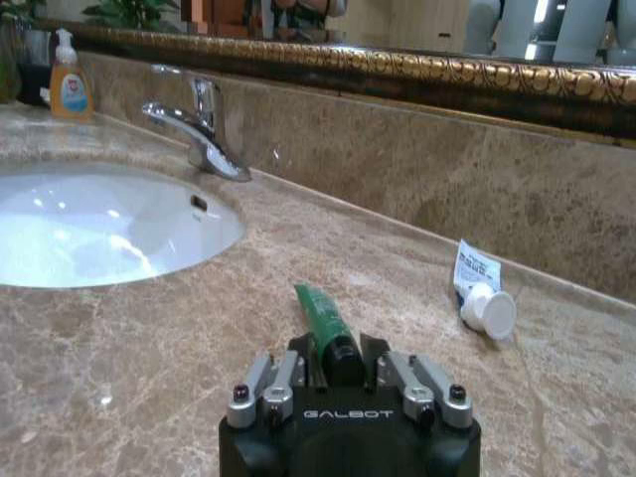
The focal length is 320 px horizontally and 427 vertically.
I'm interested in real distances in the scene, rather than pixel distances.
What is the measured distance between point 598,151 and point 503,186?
0.094 meters

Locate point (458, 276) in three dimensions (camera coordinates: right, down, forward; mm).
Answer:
(142, 25, 330)

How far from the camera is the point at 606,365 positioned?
26.5cm

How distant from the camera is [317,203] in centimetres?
51.8

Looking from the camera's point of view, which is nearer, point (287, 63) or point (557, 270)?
point (557, 270)

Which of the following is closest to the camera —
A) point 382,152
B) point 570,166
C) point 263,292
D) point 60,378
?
point 60,378

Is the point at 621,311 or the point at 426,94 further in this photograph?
the point at 426,94

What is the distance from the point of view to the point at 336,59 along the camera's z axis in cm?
49.8

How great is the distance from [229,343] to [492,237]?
35.2 cm

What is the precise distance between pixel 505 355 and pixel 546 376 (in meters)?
0.029

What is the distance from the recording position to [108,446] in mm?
158

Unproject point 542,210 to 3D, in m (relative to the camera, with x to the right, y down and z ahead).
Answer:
(0.267, -0.031, 0.385)

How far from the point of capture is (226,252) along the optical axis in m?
0.351

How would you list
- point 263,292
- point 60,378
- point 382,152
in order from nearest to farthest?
point 60,378 < point 263,292 < point 382,152

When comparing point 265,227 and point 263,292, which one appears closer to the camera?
point 263,292

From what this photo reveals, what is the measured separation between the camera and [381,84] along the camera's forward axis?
1.542 feet

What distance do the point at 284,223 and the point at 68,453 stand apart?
30.6cm

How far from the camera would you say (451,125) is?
42.4 centimetres

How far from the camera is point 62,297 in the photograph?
0.250 m

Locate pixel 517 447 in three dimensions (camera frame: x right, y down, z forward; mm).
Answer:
(118, 91, 192)

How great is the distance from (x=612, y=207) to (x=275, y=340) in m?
0.377

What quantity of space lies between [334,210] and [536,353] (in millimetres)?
304

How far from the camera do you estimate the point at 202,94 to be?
21.67 inches
